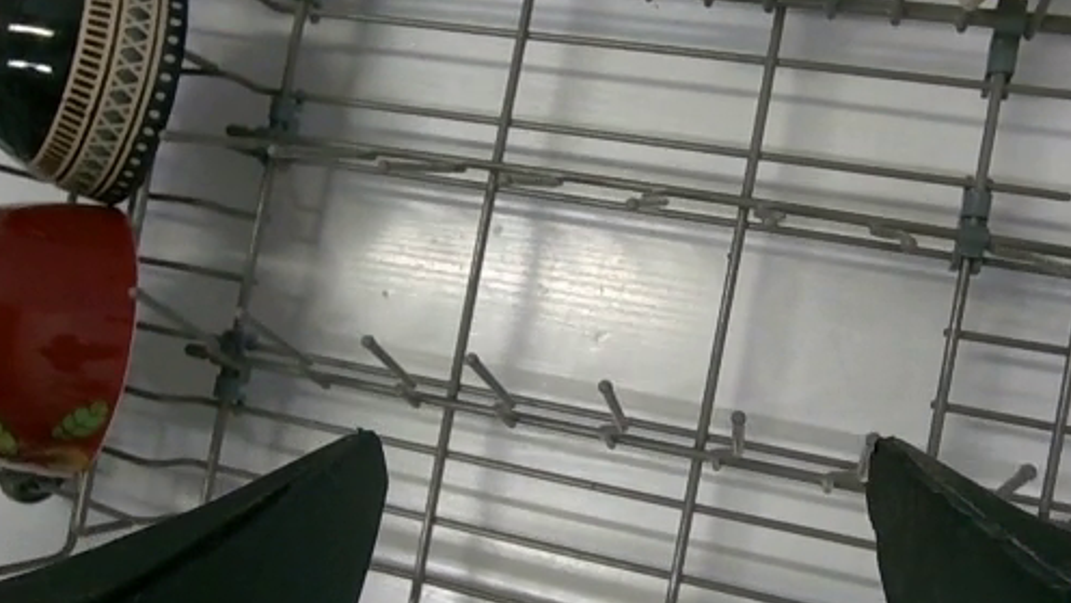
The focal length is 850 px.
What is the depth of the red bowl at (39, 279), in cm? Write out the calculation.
Actual span ≈ 10.4 cm
Edge pixels: (38, 206), (38, 470)
Apparent span = 470 − 206 = 264 px
Distance from the camera = focal length × actual span / apparent span = 850 × 10.4 / 264 = 33.5 cm
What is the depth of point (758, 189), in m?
0.372
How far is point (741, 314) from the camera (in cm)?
37.4
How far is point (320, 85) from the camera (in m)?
0.410
